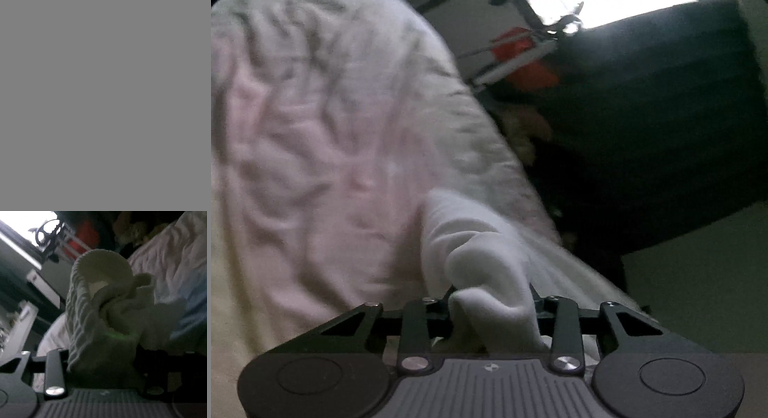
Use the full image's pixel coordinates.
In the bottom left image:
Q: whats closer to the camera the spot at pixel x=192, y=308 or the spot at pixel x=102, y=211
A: the spot at pixel x=192, y=308
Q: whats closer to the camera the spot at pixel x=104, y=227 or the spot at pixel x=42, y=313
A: the spot at pixel x=104, y=227
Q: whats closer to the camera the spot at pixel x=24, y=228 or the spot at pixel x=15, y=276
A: the spot at pixel x=24, y=228
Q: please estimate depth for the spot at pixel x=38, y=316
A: around 206 cm
